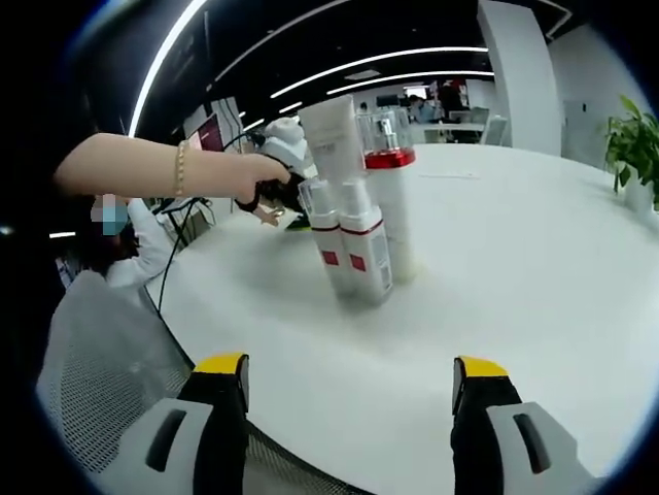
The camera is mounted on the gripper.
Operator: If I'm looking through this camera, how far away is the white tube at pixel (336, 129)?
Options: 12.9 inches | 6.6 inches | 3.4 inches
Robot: 6.6 inches
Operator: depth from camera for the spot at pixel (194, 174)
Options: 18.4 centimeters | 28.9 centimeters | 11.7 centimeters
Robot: 18.4 centimeters
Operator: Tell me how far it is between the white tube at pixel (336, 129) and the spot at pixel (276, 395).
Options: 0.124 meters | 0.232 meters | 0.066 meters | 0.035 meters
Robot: 0.232 meters
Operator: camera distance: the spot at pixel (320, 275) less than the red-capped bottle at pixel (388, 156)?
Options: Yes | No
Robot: No
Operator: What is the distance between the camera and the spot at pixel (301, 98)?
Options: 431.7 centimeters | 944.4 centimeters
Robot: 431.7 centimeters
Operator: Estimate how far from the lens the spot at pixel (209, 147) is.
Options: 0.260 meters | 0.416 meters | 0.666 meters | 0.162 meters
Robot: 0.666 meters
